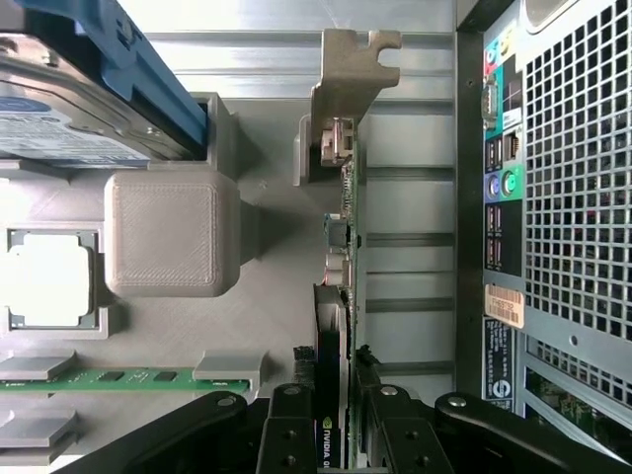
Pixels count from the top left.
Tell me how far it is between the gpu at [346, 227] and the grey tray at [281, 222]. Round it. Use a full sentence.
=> The distance separating the gpu at [346, 227] and the grey tray at [281, 222] is roughly 9 centimetres.
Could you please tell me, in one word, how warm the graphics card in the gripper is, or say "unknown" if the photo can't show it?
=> Unknown
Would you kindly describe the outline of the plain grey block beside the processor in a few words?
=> A square with rounded corners
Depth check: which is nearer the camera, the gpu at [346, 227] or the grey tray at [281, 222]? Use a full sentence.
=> Weighing the gpu at [346, 227] against the grey tray at [281, 222] for camera distance, the nearer is the gpu.
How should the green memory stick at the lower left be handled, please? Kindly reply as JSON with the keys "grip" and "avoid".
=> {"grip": "hold it gently by its edges", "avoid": "touching the chips or metal contacts, bending the board, or static discharge"}
